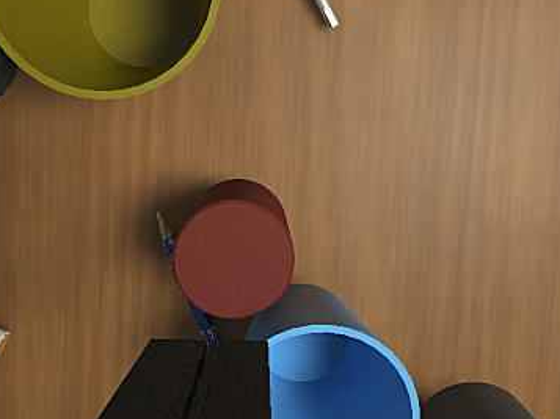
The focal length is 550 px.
Q: What move in the gripper's own frame would carry the fingertips to the cup at (333,382)?
Options: right 4.2 cm, then up 8.8 cm, then forward 16.7 cm | left 4.2 cm, then down 8.8 cm, then forward 16.7 cm | right 4.2 cm, then down 8.8 cm, then forward 16.7 cm | left 4.2 cm, then up 8.8 cm, then forward 16.7 cm
A: right 4.2 cm, then down 8.8 cm, then forward 16.7 cm
Q: How far forward, along the gripper's axis, is the cylinder at (234,250) from the tips of the jaws?
Options: 17.6 cm | 42.4 cm | 27.3 cm | 11.4 cm
A: 11.4 cm
Q: How far away along the pointing direction is the spot at pixel (443,355) from the gripper fingertips?
Options: 10.1 cm | 32.9 cm | 18.3 cm | 59.3 cm
A: 18.3 cm
